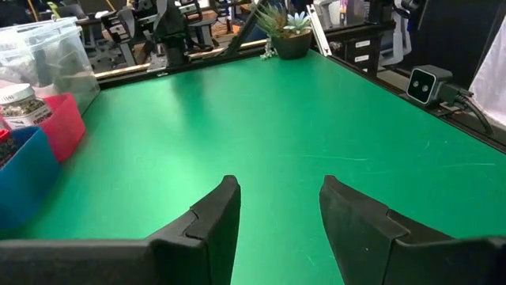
How far is the jar located at (25, 111) from the end of the gripper fingers? No need to be exact.
About 42 centimeters
What planar move lines the claw up with the white cap, no forward motion? No need to be exact.
Left: 34 centimeters; up: 0 centimeters
Looking down the gripper's axis, how far ahead of the tips is the white cap? No need to be exact.
About 26 centimeters
